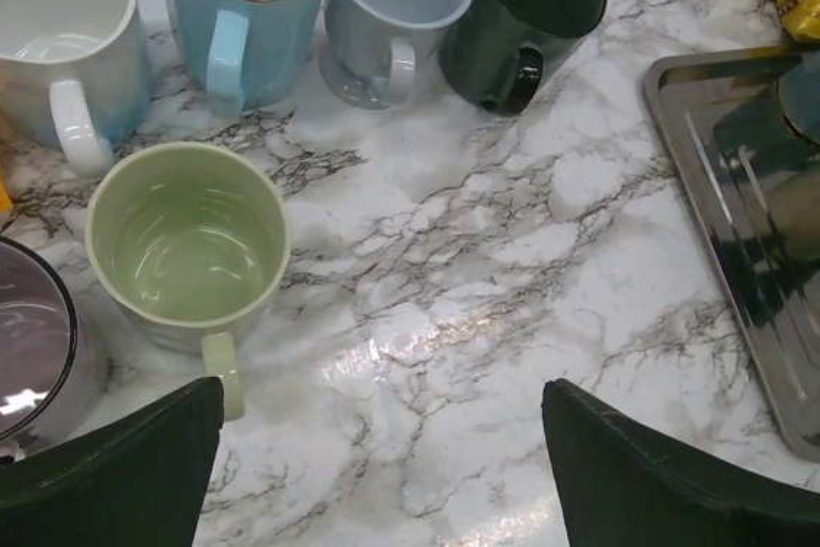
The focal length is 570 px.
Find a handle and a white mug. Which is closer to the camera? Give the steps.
Handle: pixel (89, 154), depth ≈ 26.0 cm
White mug: pixel (47, 37), depth ≈ 33.2 cm
Depths: 26.0 < 33.2
Closer: handle
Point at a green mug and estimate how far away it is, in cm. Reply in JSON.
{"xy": [189, 230], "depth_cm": 33.1}
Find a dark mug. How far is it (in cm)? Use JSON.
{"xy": [515, 45], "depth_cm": 35.0}
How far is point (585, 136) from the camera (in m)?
0.444
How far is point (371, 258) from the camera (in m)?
0.369
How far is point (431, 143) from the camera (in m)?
0.402
